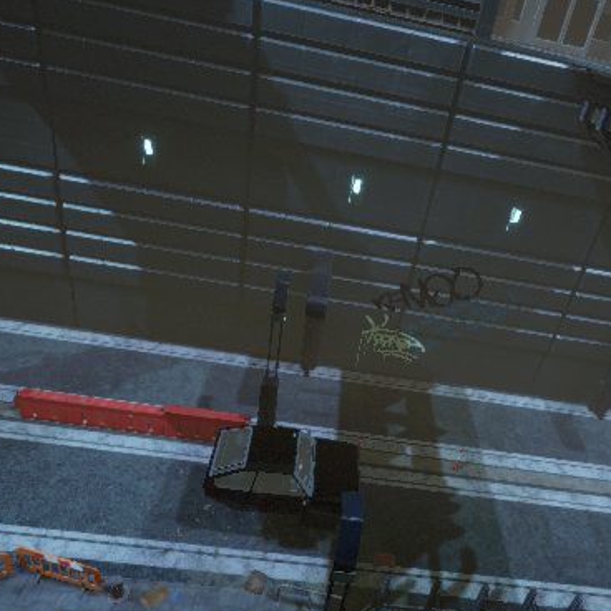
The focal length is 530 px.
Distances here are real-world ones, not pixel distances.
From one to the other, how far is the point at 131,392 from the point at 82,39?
10625 mm

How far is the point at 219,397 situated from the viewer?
1883 cm

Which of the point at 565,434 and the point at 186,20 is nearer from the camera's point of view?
the point at 186,20

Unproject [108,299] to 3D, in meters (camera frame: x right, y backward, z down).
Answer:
(-7.07, -20.74, -0.11)

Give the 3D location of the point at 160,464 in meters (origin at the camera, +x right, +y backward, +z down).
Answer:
(-4.15, -15.96, 4.71)

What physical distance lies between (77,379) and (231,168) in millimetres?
8751

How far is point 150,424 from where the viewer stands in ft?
55.3

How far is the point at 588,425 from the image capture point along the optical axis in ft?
64.3

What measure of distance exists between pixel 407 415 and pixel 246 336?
6.88 metres

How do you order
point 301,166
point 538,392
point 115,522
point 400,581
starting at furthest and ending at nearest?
point 538,392 → point 301,166 → point 115,522 → point 400,581

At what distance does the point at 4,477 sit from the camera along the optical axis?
49.5 ft

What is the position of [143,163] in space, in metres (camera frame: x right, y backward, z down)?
(-5.00, -18.14, -4.43)

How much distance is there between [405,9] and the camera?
15.5m

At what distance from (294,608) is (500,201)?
13.6 metres

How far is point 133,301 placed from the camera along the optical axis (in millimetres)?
20665

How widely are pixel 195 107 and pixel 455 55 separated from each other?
7.82 metres

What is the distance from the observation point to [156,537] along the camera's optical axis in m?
13.8

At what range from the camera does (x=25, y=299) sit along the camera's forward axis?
21095 mm

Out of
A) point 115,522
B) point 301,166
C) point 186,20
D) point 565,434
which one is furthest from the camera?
point 565,434

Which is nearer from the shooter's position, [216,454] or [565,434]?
[216,454]

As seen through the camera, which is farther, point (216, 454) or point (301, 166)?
point (301, 166)

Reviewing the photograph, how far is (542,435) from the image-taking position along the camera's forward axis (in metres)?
18.8

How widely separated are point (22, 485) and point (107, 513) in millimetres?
2463
